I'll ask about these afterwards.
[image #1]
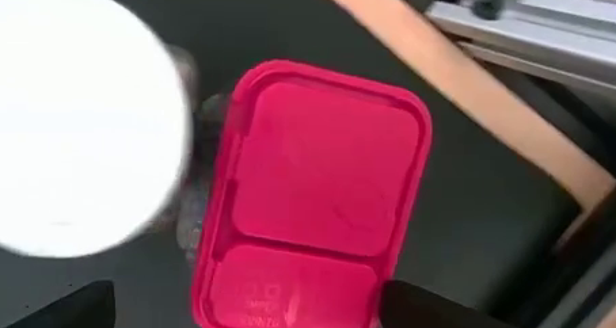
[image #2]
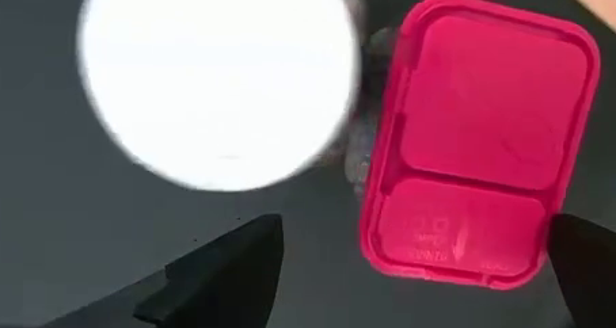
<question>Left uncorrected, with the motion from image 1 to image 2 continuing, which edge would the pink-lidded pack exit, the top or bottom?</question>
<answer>Top</answer>
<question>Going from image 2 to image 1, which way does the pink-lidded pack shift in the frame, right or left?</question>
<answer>Left</answer>
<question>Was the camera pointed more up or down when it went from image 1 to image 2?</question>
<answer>Down</answer>
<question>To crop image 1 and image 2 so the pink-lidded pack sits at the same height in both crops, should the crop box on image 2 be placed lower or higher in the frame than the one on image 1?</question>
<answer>Higher</answer>
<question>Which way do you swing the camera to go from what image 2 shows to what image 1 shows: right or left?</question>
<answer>Right</answer>
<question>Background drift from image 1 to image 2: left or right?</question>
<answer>Right</answer>
